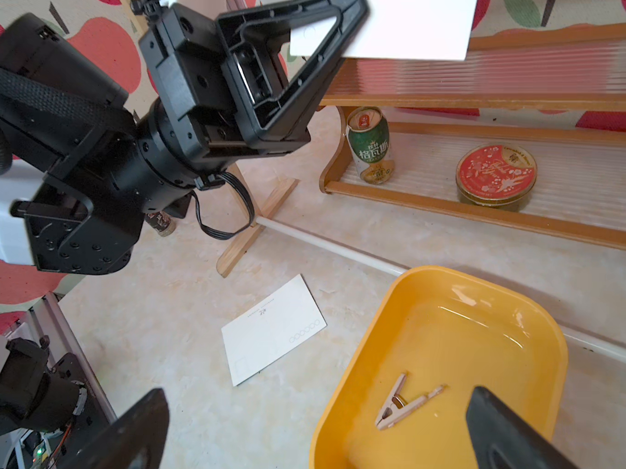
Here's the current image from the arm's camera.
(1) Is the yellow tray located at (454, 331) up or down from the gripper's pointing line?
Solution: Shift down.
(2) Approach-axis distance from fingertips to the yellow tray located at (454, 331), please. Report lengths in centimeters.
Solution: Approx. 21.2 centimeters.
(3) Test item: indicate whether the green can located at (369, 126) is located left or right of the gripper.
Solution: Right.
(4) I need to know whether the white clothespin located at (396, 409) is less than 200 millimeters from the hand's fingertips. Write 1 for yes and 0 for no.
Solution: 0
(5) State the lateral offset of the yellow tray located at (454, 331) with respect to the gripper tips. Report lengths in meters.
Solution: 0.161 meters to the right or so.
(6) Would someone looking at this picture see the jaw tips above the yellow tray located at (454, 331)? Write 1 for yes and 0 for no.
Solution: 0.
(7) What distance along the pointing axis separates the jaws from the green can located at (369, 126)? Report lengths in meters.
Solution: 0.414 meters along the approach axis.
